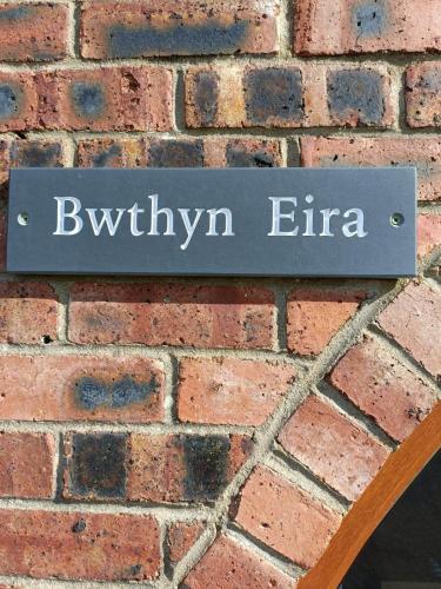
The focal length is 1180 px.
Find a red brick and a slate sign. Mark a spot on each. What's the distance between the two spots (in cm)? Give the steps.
Red brick: pixel (288, 97), depth ~ 123.5 cm
Slate sign: pixel (212, 220), depth ~ 120.8 cm
Gap across the image ~ 15.4 cm
Depth gap = 123.5 - 120.8 = 2.7 cm
Straight-line distance = sqrt(gap across the image**2 + depth gap**2) = sqrt(15.4**2 + 2.7**2) = 15.6 cm
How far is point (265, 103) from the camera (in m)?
1.24
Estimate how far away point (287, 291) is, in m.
1.22
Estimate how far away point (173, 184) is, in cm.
121.8
